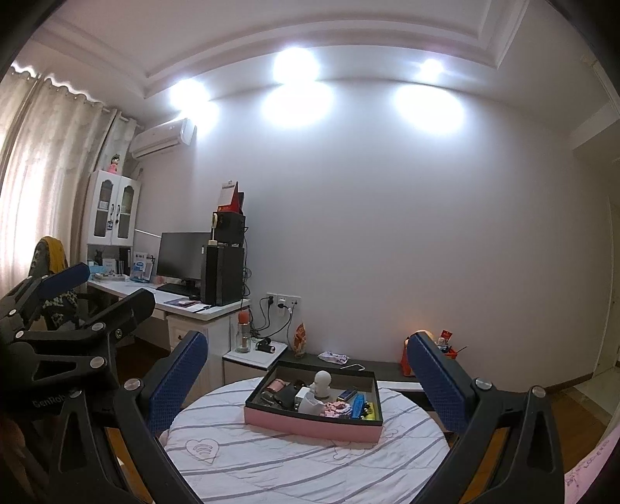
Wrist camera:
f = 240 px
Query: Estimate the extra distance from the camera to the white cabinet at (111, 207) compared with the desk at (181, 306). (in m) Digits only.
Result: 0.46
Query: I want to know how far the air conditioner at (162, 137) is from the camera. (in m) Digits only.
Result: 1.76
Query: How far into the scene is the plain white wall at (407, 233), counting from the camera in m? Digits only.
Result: 1.45
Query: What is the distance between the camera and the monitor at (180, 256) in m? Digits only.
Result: 1.65
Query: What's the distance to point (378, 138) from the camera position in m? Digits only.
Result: 1.48
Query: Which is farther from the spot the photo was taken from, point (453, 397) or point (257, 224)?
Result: point (257, 224)
